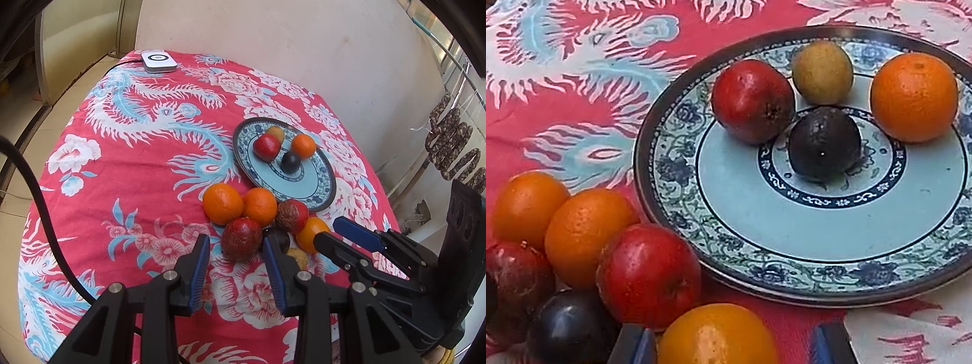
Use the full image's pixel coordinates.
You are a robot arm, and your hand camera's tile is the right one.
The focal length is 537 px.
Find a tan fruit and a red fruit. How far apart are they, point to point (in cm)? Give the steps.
Tan fruit: pixel (822, 70), depth ≈ 20.9 cm
Red fruit: pixel (753, 100), depth ≈ 19.5 cm
Gap in the image plane ≈ 3.2 cm
Depth gap = 20.9 − 19.5 = 1.4 cm
Straight-line distance = √(gap in the image plane² + depth gap²) = √(3.2² + 1.4²) = 3.5 cm
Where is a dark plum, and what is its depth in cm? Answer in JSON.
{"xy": [824, 143], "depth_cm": 18.4}
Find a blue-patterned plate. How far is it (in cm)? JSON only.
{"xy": [909, 243], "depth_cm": 17.0}
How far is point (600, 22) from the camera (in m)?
0.311
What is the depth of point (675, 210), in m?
0.186
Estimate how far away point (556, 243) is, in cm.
16.0
